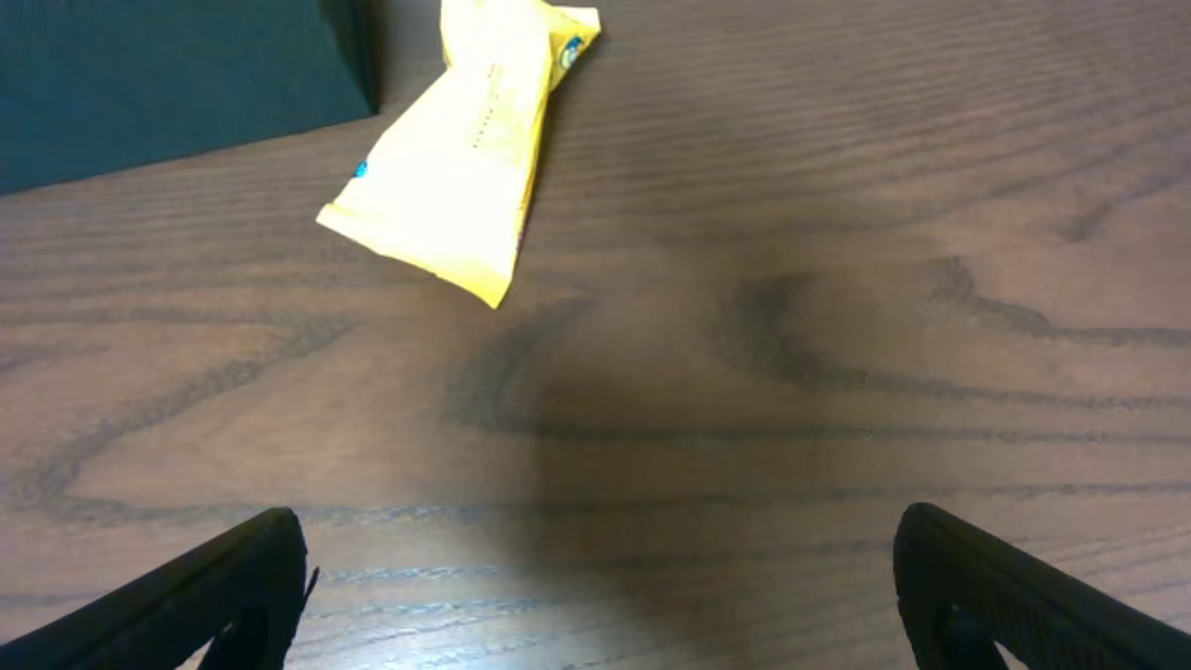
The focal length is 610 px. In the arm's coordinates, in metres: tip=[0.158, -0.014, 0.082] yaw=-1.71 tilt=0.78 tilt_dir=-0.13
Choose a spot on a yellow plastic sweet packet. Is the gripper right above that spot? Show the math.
Yellow plastic sweet packet: pixel (432, 203)
Going straight down, the gripper lands at: (592, 555)
Offset right in the picture ≈ -0.054 m
Offset up in the picture ≈ 0.112 m
Picture right, in the arm's axes = (cos(yaw), sin(yaw)) = (cos(-1.71), sin(-1.71)) = (-0.139, -0.990)
Picture up, in the arm's axes = (-sin(yaw), cos(yaw)) = (0.990, -0.139)
Move = offset right × picture right + offset up × picture up = -0.054 × (-0.139, -0.990) + 0.112 × (0.990, -0.139) = (0.118, 0.038) m
New position = tip + move = (0.158, -0.014) + (0.118, 0.038) = (0.276, 0.024) m
Length of the move = √(0.118² + 0.038²) = 0.124 m
Lined up (within 0.02 m)? 0.124 ≥ 0.02, so no
